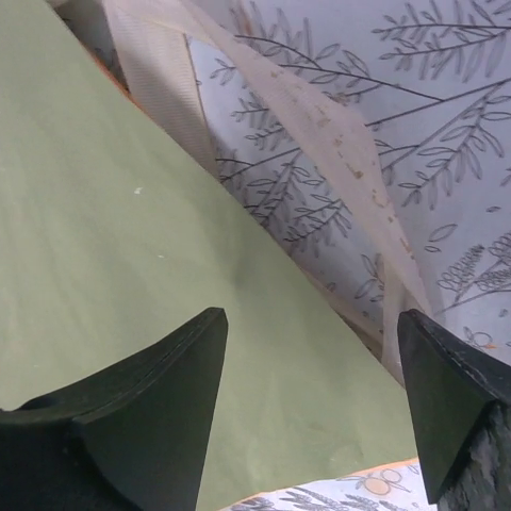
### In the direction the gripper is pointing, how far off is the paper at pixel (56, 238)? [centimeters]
5.3 centimeters ahead.

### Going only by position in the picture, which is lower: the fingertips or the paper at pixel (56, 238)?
In the picture, the fingertips appear lower than the paper at pixel (56, 238).

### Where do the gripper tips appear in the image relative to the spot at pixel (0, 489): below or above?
In the image, the gripper tips are above the spot at pixel (0, 489).

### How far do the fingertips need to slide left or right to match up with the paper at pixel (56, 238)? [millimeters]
Around 111 millimeters to the left.

